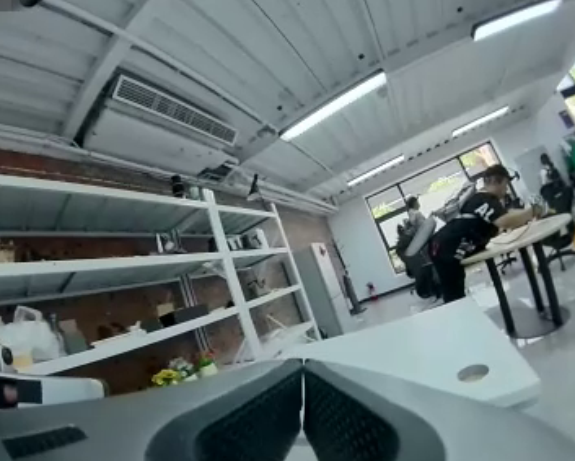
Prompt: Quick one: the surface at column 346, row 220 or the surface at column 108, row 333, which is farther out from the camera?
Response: the surface at column 346, row 220

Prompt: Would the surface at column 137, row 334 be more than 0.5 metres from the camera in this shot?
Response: yes

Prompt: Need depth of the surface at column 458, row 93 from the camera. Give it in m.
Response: 3.13 metres

